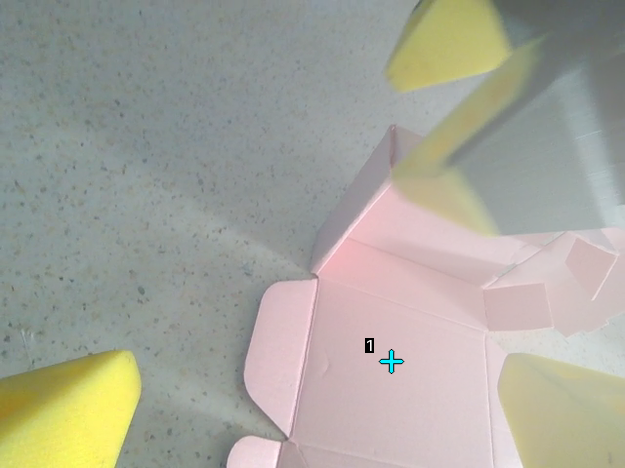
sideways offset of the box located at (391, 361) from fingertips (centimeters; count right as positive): 5.0
